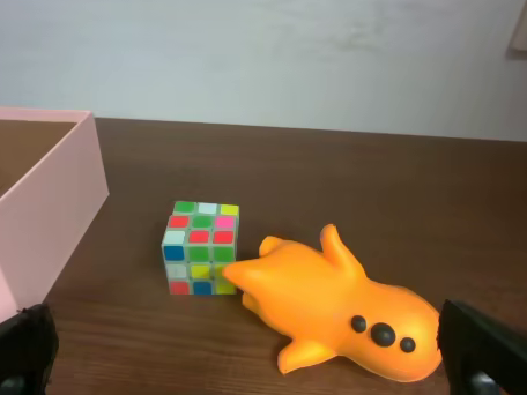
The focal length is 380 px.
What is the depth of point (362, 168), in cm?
51.4
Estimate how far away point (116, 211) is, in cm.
41.2
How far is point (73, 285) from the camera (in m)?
0.32
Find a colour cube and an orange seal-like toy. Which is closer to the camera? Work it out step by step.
Colour cube: at (200, 236), depth ~ 29.5 cm
Orange seal-like toy: at (347, 315), depth ~ 24.1 cm
Comparison: 24.1 < 29.5
Closer to the camera: orange seal-like toy
